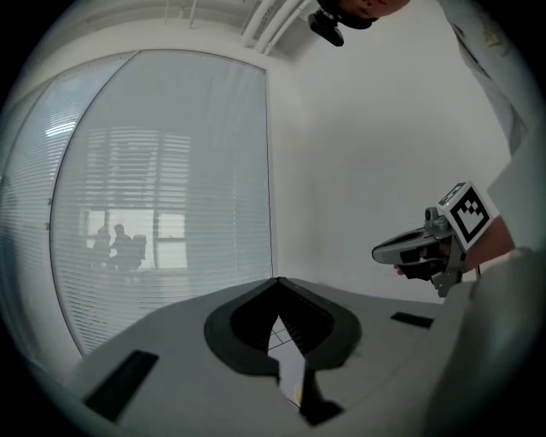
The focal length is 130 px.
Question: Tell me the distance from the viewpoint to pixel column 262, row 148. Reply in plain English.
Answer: The range from the camera to pixel column 262, row 148 is 0.59 m.

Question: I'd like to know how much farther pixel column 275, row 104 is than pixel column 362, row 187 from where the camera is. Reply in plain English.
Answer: Depth-wise, pixel column 275, row 104 exceeds pixel column 362, row 187 by 0.19 m.

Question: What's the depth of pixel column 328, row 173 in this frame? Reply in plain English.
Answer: The depth of pixel column 328, row 173 is 0.64 m.

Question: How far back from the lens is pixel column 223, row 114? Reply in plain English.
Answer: The range from the camera to pixel column 223, row 114 is 0.51 m.

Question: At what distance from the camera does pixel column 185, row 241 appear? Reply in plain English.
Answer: Pixel column 185, row 241 has a depth from the camera of 0.40 m.

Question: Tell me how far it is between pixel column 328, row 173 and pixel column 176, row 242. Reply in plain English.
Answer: As the crow flies, pixel column 328, row 173 to pixel column 176, row 242 is 0.76 m.

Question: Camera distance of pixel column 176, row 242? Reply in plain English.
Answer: The picture puts pixel column 176, row 242 at a depth of 0.38 m.

